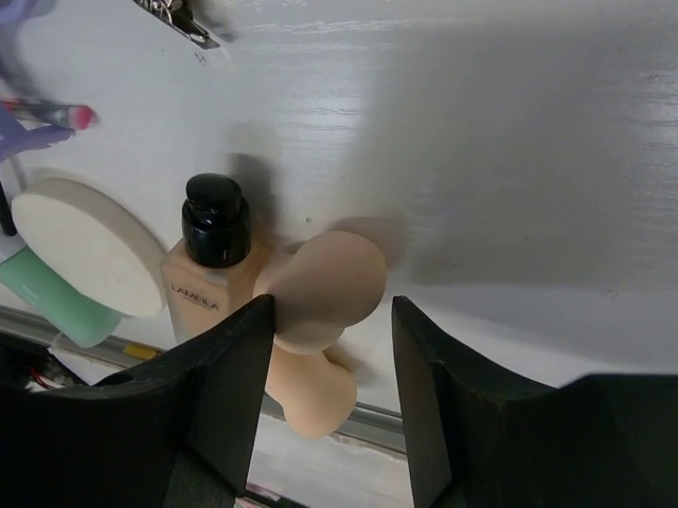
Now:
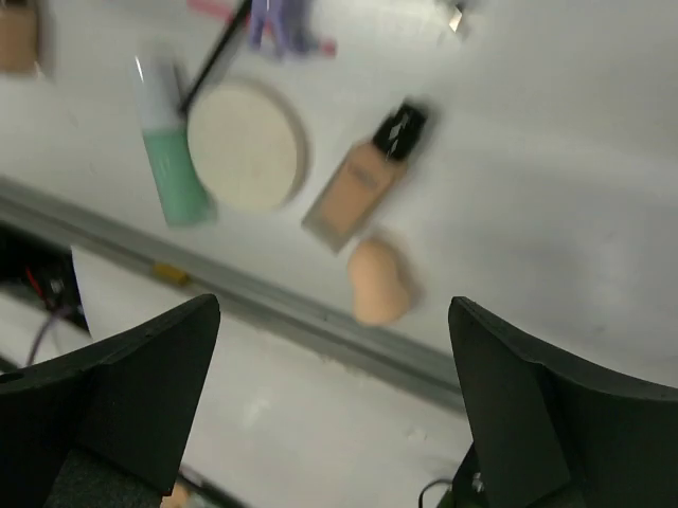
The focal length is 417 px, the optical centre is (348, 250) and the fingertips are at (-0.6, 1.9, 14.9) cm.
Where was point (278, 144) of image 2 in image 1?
[114, 249]
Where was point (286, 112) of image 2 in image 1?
[94, 213]
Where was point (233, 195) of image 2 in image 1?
[117, 301]
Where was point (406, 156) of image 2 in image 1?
[243, 253]
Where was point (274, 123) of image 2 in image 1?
[90, 226]
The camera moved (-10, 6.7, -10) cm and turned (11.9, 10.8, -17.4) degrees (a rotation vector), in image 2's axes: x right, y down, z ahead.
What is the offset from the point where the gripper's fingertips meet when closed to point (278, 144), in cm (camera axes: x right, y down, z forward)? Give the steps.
Same point in image 1: (114, 249)
Lens distortion: small
With the camera's turn undone = (114, 249) rotated by (-11.9, -10.8, 17.4) degrees = (-4, 248)
Shift in x = -4 − 278 = -282 px
Pixels from centre = -4 − 348 = -352 px
Depth = (focal length × move right − pixels from centre × move ahead) ÷ shift = (417 × (-10) − (-352) × (-10)) ÷ (-282) = (-4170 − 3520) ÷ (-282) = -7690 ÷ (-282) = 27.3 cm
Right of the camera = (x − centre x) × depth ÷ focal length = (278 − 348) × 27.3 ÷ 417 = -4.6 cm
Down from the camera = (y − centre y) × depth ÷ focal length = (144 − 250) × 27.3 ÷ 417 = -6.9 cm
Offset = (right, down, depth) − fingertips = (-4.6, -6.9, 27.3) − (-0.6, 1.9, 14.9) = (-4.0, -8.8, 12.4) cm
Would the fingertips close on that exact spot? no
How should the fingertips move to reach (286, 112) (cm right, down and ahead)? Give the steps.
Same point in image 1: (94, 213)
Lens distortion: small
With the camera's turn undone = (94, 213) rotated by (-11.9, -10.8, 17.4) degrees = (-9, 203)
Shift in x = -9 − 286 = -295 px
Pixels from centre = -9 − 348 = -357 px
Depth = (focal length × move right − pixels from centre × move ahead) ÷ shift = (417 × (-10) − (-357) × (-10)) ÷ (-295) = (-4170 − 3570) ÷ (-295) = -7740 ÷ (-295) = 26.2 cm
Right of the camera = (x − centre x) × depth ÷ focal length = (286 − 348) × 26.2 ÷ 417 = -3.9 cm
Down from the camera = (y − centre y) × depth ÷ focal length = (112 − 250) × 26.2 ÷ 417 = -8.7 cm
Offset = (right, down, depth) − fingertips = (-3.9, -8.7, 26.2) − (-0.6, 1.9, 14.9) = (-3.3, -10.6, 11.3) cm
Would the fingertips close on that exact spot? no
